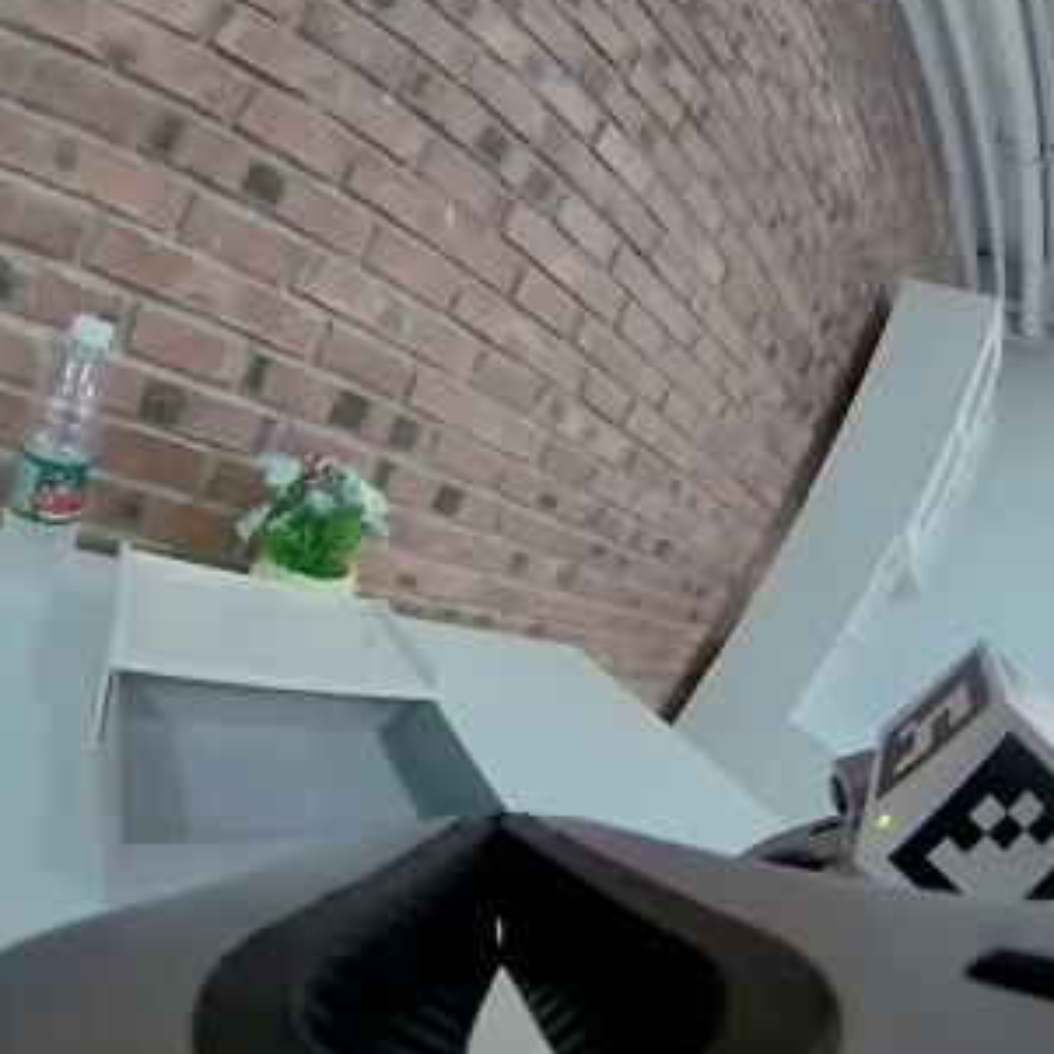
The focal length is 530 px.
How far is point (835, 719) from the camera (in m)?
1.16
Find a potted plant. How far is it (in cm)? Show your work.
Location: (320, 509)
Edges: (254, 507), (363, 535)
Size in the image = √((363 − 254)² + (535 − 507)²) = 113 px
Actual size ≈ 10.7 cm
Depth = focal length × actual size / size in the image = 530 × 10.7 / 113 = 50.2 cm
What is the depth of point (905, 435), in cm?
105.8
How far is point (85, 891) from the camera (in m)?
0.20
